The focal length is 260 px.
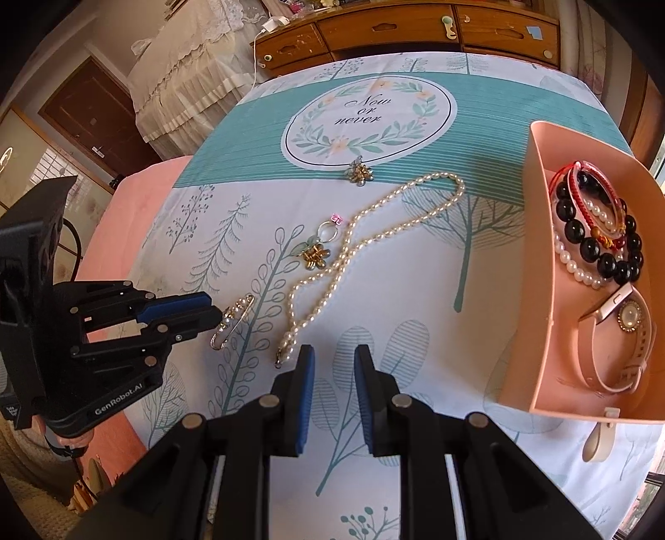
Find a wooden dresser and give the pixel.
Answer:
(415,29)

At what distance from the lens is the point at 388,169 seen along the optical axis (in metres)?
0.187

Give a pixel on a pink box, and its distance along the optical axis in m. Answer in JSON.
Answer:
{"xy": [536, 290], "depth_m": 0.092}

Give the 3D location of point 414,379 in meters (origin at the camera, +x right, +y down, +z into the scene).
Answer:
(0.044, 0.050, 0.127)

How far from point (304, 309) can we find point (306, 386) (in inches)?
3.23

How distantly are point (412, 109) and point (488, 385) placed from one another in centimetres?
25.4

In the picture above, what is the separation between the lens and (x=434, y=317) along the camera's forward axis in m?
0.135

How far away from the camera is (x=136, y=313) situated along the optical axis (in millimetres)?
136

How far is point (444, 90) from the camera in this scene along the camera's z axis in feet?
0.673

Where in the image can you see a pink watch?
[624,332]

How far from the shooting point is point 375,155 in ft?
0.648

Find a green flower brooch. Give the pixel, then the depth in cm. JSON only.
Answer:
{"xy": [315, 256], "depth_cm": 17.7}

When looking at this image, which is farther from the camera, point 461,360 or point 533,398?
point 461,360

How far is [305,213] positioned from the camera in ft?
0.659

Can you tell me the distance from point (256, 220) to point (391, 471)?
0.223m

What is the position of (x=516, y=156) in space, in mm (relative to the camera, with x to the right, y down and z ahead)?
(149, -106, 147)

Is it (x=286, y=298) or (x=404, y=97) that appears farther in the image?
(x=404, y=97)

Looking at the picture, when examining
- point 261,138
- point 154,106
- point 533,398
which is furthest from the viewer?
point 154,106

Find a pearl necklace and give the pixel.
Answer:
(378, 234)

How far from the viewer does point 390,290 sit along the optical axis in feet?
0.495

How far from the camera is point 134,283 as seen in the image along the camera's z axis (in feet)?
0.974

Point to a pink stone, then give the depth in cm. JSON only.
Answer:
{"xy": [328, 231], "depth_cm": 18.5}

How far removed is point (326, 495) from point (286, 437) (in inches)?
3.74
